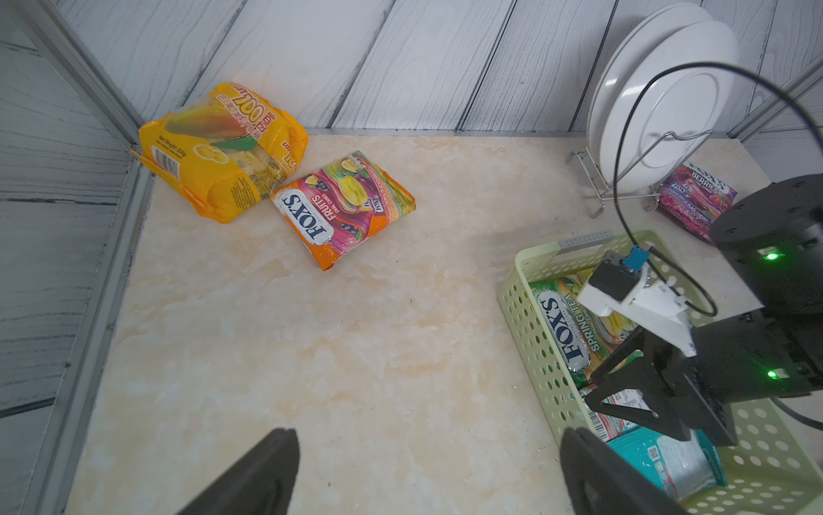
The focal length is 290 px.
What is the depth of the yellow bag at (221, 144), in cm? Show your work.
Physical size ≈ 15.7 cm
Opposite edges: (179, 193), (263, 98)
Size in the image = √((263 − 179)² + (193 − 98)²) = 127 px
Depth = focal length × physical size / size in the image = 290 × 15.7 / 127 = 35.9 cm
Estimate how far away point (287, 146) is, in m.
0.378
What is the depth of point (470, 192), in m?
0.456
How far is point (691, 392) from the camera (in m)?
0.202
